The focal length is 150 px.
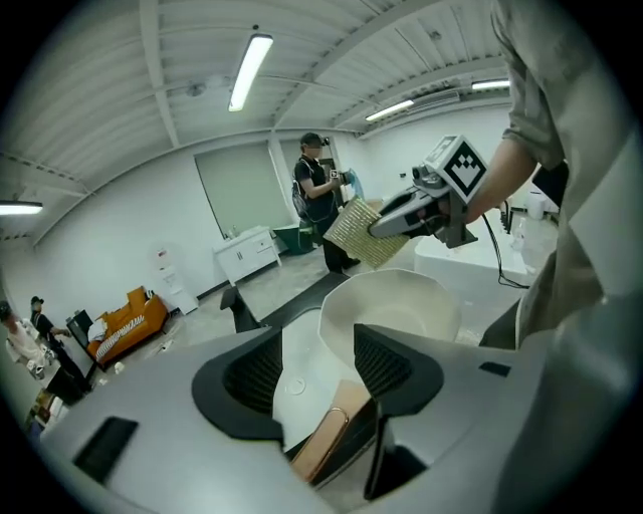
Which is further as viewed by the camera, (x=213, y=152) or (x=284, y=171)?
(x=284, y=171)

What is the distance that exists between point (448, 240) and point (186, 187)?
337.3 centimetres

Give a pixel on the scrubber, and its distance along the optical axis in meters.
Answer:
(358, 234), 0.245 meters

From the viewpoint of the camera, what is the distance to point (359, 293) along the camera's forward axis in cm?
43.2

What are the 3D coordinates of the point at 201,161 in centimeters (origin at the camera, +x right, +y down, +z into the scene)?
(-224.0, -173.5, 214.8)

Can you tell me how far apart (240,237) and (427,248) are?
2.608 meters

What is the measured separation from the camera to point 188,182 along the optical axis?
2042 millimetres

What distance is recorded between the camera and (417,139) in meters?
3.122

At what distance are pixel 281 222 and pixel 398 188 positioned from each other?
148.52 inches

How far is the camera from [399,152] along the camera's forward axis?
12.131ft

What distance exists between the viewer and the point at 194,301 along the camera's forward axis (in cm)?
214.4

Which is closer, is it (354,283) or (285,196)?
(354,283)

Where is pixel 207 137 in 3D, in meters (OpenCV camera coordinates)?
(-2.004, -2.062, 1.907)

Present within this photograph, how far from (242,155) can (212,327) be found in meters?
3.188

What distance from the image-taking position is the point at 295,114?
2.531 m

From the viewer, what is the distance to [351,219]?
23.7 cm

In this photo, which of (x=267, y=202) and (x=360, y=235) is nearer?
(x=360, y=235)

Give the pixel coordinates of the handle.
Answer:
[328,441]

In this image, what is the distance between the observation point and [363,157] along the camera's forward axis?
449.8cm
